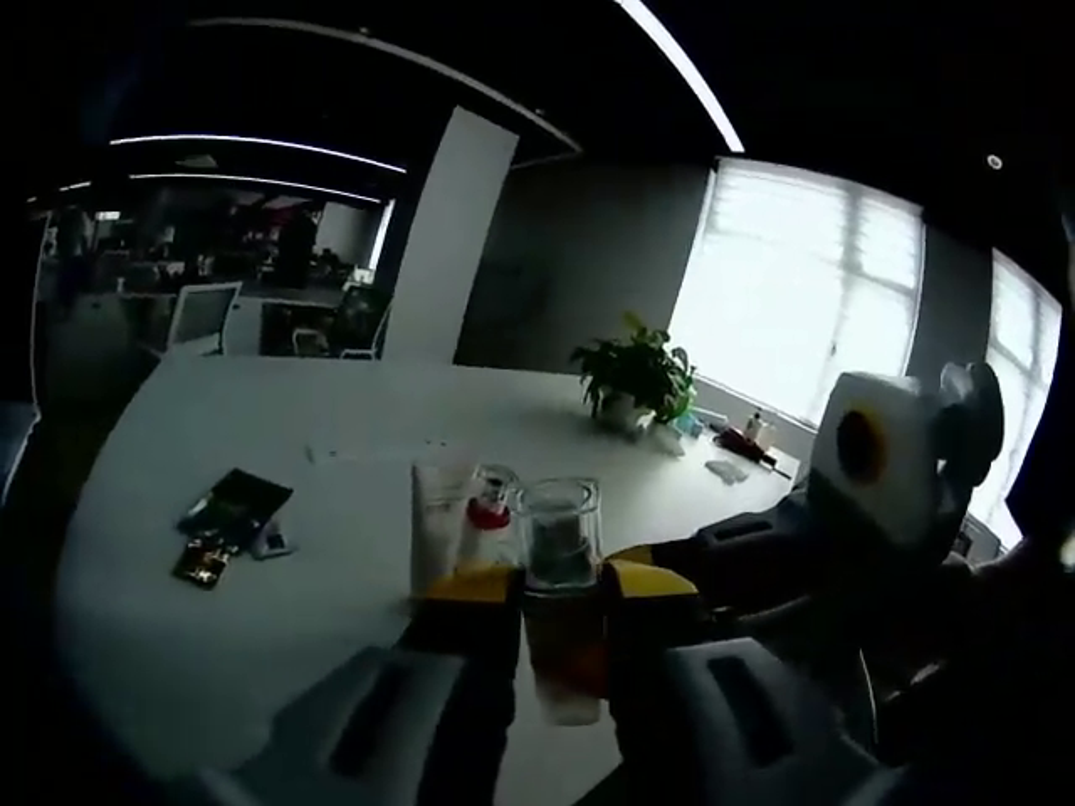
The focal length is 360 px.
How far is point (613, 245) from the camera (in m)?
2.804
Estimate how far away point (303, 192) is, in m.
3.556
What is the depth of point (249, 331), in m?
1.634
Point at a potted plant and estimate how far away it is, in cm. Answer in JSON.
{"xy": [640, 376], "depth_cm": 103.0}
